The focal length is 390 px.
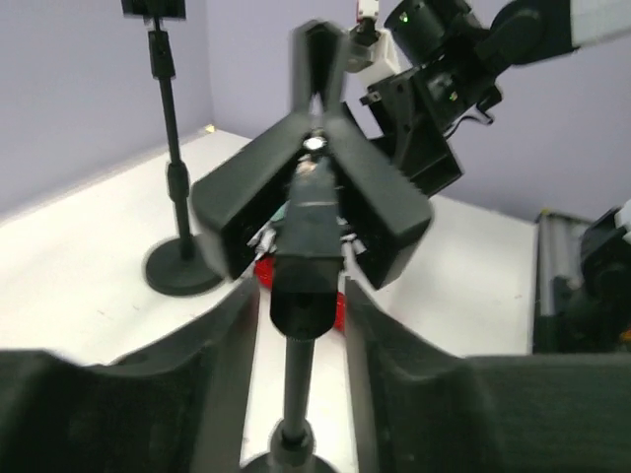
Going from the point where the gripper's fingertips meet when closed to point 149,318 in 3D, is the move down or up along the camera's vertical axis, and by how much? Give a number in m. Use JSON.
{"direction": "down", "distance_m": 0.069}

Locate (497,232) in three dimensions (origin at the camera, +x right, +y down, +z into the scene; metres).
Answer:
(0.302, -0.015, 0.648)

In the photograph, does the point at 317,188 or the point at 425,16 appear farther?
the point at 425,16

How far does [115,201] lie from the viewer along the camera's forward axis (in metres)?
0.616

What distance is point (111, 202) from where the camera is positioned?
2.010 feet

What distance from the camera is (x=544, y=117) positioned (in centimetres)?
63.7

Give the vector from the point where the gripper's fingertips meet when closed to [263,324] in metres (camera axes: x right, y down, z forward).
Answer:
(-0.056, 0.077, 0.293)

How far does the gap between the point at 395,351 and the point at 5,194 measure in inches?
26.74

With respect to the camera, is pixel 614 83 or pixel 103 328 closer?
pixel 103 328

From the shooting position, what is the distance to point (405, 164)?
333mm

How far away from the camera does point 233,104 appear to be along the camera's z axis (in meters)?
0.884

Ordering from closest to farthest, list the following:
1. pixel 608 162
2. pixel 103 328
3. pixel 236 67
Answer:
pixel 103 328 → pixel 608 162 → pixel 236 67

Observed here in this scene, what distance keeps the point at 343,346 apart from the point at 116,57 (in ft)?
1.982

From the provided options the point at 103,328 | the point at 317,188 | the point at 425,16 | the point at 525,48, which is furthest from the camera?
the point at 103,328

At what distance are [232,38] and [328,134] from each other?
32.76 inches

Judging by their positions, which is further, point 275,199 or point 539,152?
point 539,152

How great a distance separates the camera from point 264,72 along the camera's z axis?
2.658 ft

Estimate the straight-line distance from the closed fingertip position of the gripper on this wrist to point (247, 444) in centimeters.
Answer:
24.8

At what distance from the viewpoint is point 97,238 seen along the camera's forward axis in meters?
0.536

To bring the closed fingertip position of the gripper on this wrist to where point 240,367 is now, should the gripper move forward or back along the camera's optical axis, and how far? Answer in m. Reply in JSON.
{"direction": "back", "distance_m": 0.042}

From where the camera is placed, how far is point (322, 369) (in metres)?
0.402

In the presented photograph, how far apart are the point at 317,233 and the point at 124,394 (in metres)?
0.049

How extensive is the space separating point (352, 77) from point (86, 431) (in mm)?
772

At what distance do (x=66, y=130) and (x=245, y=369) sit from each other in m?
0.659

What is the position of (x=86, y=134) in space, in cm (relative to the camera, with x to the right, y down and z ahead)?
(-38.9, -17.9, 64.2)

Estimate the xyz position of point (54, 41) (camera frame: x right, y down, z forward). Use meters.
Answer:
(-0.380, -0.287, 0.550)

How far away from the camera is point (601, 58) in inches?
22.36
